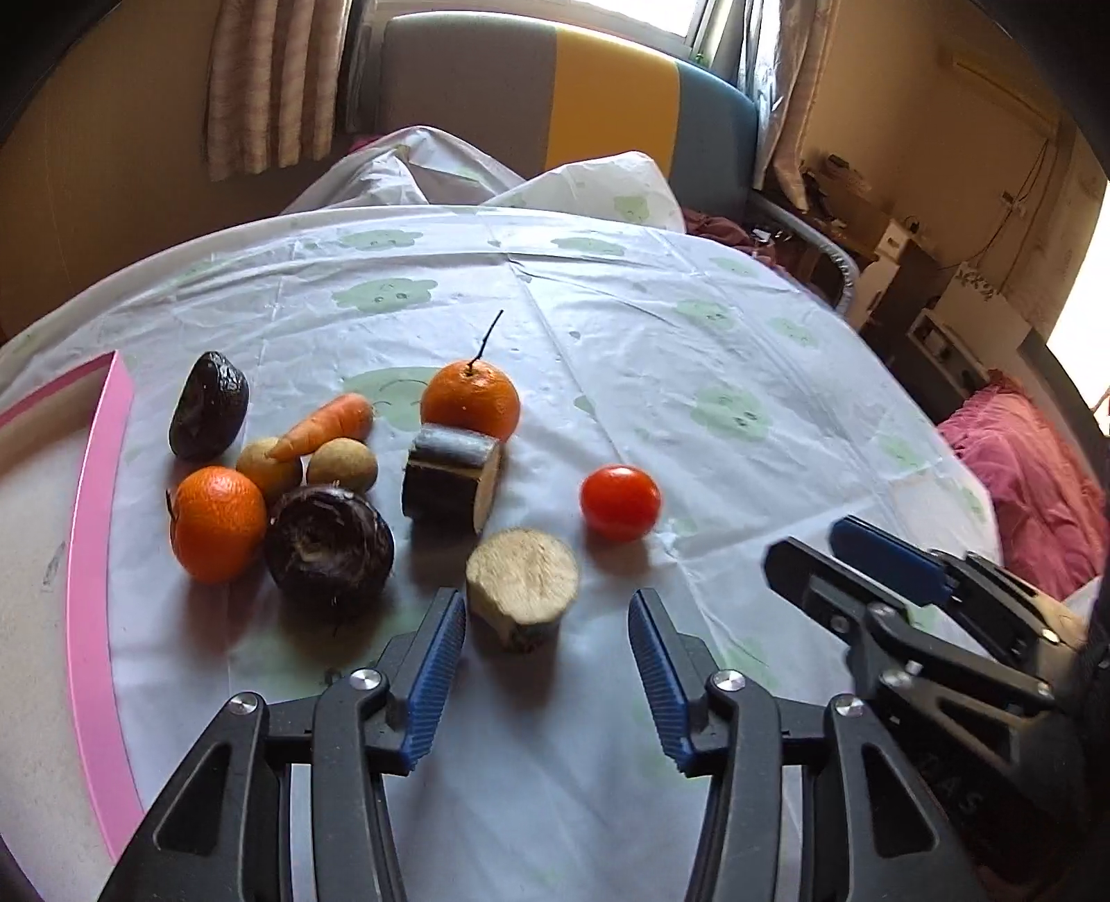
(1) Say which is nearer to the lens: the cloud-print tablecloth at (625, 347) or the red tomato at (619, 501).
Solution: red tomato
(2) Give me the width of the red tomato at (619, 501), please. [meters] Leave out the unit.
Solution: 0.031
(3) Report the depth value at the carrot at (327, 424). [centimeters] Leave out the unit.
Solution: 14.6
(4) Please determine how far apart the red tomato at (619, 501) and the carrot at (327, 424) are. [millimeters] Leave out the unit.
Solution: 113
